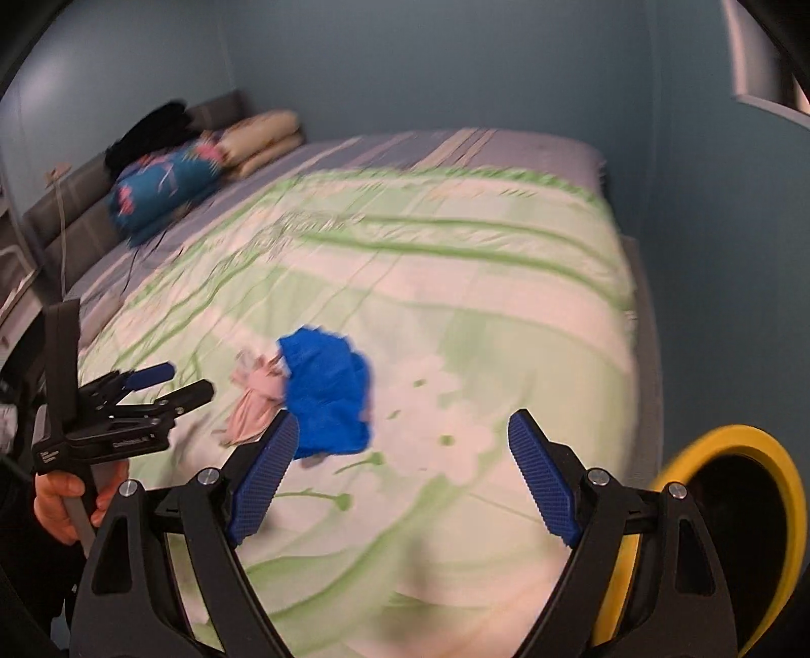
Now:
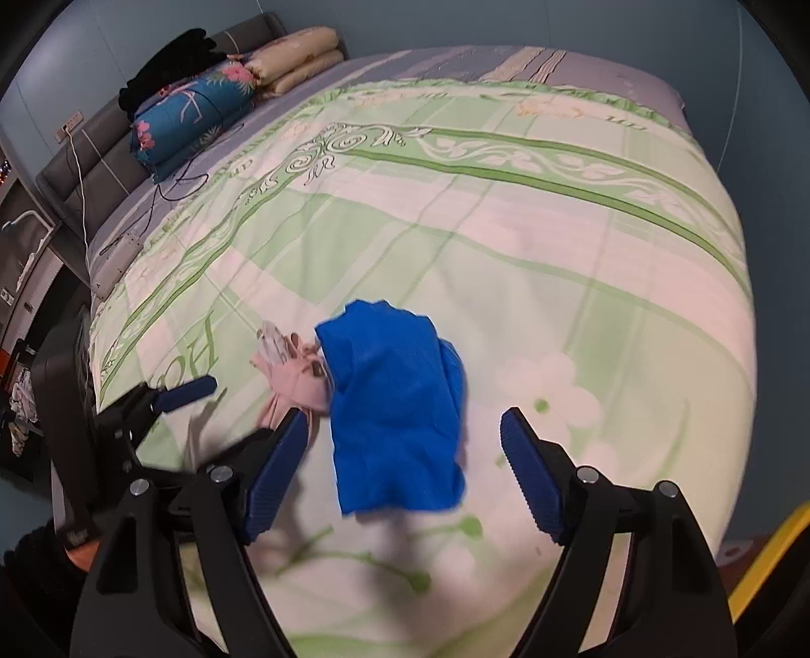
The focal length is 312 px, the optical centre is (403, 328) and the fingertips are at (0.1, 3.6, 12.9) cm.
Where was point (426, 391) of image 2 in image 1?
[342, 373]
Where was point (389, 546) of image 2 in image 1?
[322, 481]
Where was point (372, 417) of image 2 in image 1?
[310, 394]
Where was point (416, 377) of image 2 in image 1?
[337, 365]
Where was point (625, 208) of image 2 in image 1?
[494, 258]
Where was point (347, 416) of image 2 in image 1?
[294, 394]
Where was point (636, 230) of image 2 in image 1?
[500, 271]
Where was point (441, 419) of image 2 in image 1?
[351, 391]
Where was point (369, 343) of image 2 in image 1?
[309, 346]
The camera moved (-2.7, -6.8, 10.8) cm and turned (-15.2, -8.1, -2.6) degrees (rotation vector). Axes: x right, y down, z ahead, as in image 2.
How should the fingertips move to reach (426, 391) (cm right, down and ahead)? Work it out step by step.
Same point in image 1: (342, 373)
Lens distortion: small
Corrected for the turn = (342, 373) rotated by (15.2, 8.1, 2.6) degrees = (387, 288)
Shift in y = 288 - 391 = -103 px
Pixels from centre = 288 - 328 = -40 px
Depth = (focal length × move down - pixels from centre × move ahead) / shift = (312 × (-6.8) - (-40) × 10.8) / (-103) = (-2121.6 - (-432)) / (-103) = -1689.6 / (-103) = 16.4 cm
Right of the camera = (x - centre x) × depth / focal length = (426 - 403) × 16.4 / 312 = 1.2 cm
Down from the camera = (y - centre y) × depth / focal length = (391 - 328) × 16.4 / 312 = 3.3 cm
Offset = (right, down, depth) - fingertips = (1.2, 3.3, 16.4) - (0.1, 3.6, 12.9) = (1.1, -0.3, 3.5) cm
Between the fingers? no
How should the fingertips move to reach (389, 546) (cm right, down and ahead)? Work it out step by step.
Same point in image 1: (322, 481)
Lens distortion: too large to triangulate
Depth by eye ≈ 14.5 cm
Right of the camera ≈ -0.8 cm
Down from the camera ≈ 12.3 cm
Offset = (right, down, depth) - fingertips = (-0.8, 12.3, 14.5) - (0.1, 3.6, 12.9) = (-0.9, 8.7, 1.6) cm
Between the fingers? no
